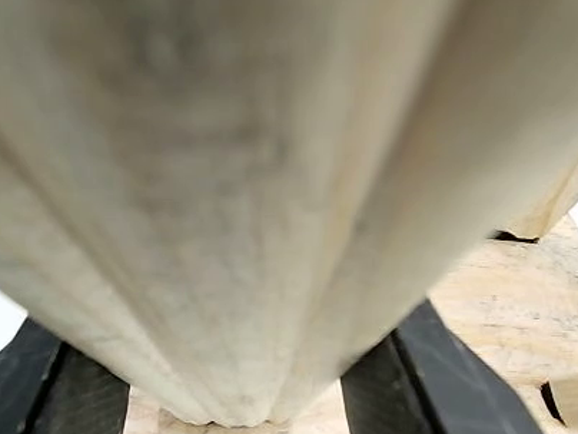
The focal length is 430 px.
What's the depth of pixel (148, 80) in this frame?
A: 2 centimeters
B: 1 centimeter
C: 3 centimeters
=> C
For the log: distance between pixel (203, 139) and pixel (348, 368)?
A: 2 centimeters
B: 6 centimeters
C: 3 centimeters
=> B
For pixel (226, 377) and pixel (203, 139), which is farther from the camera?
A: pixel (203, 139)
B: pixel (226, 377)
=> B
Pixel (522, 271) — depth?
A: 10 centimeters
B: 40 centimeters
C: 20 centimeters
=> C
Measure pixel (395, 344) to pixel (148, 80), straight line.
A: 5 centimeters
B: 8 centimeters
=> A
what depth is pixel (395, 344) at
A: 11 centimeters
B: 19 centimeters
C: 4 centimeters
D: 7 centimeters
=> D
What is the distance between the camera and pixel (484, 380)?
A: 6 centimeters
B: 10 centimeters
=> A
